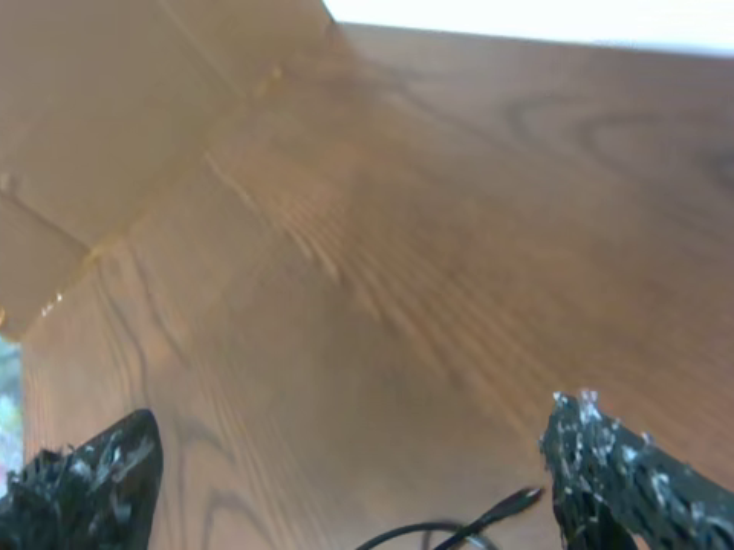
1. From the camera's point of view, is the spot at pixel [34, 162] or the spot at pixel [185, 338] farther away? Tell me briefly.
That's the spot at pixel [34, 162].
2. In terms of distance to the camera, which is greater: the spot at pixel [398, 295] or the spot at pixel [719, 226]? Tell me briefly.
The spot at pixel [398, 295], it's more distant.
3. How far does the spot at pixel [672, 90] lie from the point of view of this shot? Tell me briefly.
42.3 centimeters or so.
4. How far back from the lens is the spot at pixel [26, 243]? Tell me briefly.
79.0 centimeters from the camera.
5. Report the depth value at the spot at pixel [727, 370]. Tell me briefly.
Around 29.5 centimeters.
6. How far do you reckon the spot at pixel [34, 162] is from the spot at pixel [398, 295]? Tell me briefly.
That's roughly 65.4 centimeters.
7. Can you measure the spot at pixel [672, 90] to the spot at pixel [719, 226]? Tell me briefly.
It comes to 14.6 centimeters.
